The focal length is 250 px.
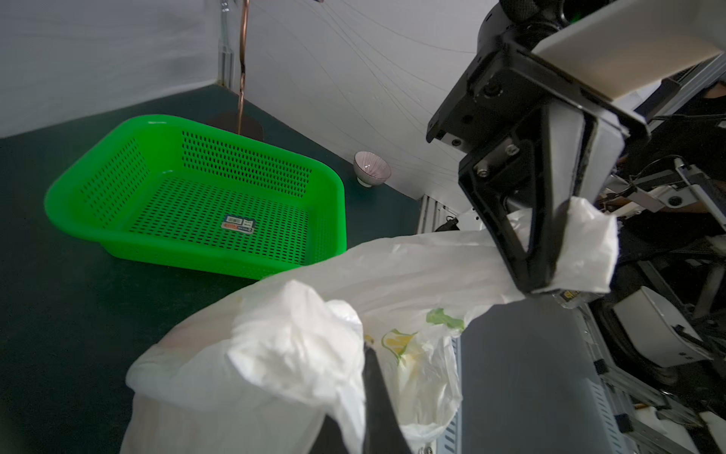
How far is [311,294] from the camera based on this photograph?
8.2 cm

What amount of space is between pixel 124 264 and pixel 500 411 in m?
0.64

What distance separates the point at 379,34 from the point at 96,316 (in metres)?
0.72

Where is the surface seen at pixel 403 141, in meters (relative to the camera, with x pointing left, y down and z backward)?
(-0.128, -0.209, -0.728)

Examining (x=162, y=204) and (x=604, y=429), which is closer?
(x=162, y=204)

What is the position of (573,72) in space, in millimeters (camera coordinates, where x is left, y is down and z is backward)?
(-100, -64, -119)

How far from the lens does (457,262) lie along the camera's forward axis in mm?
134

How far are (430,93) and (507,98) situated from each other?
0.59 meters

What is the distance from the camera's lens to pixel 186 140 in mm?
465

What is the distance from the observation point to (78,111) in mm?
502

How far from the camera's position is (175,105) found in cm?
62.9

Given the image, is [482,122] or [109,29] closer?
[482,122]

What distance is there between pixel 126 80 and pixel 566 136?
79.7cm

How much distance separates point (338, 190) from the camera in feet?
1.66

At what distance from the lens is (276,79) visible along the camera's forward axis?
739 millimetres

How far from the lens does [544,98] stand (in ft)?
0.37

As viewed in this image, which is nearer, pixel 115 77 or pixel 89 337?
pixel 89 337
